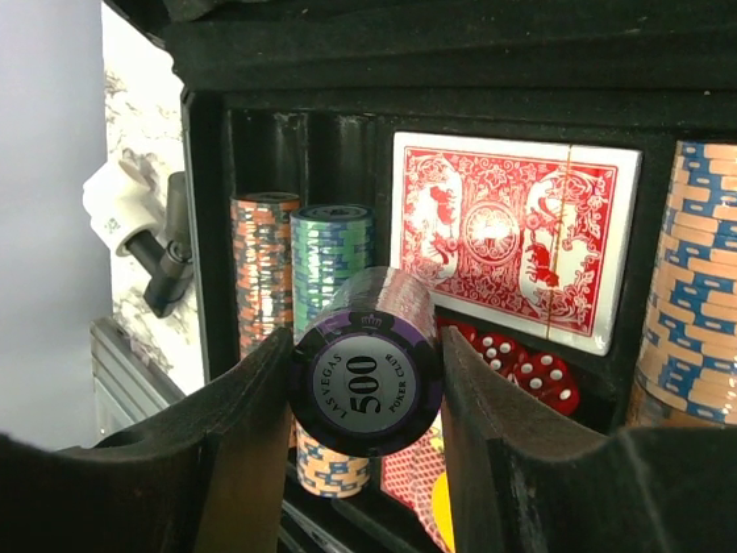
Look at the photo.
1. Estimate how far from the lens the point at <217, 216> is.
0.266 metres
2. Check which of the point at <86, 121> and the point at <362, 307> is farther from the camera.
the point at <86, 121>
3. distance camera the point at <628, 298>
0.152 metres
4. How far is the point at <577, 475> from where the picture was taken?
0.043 metres
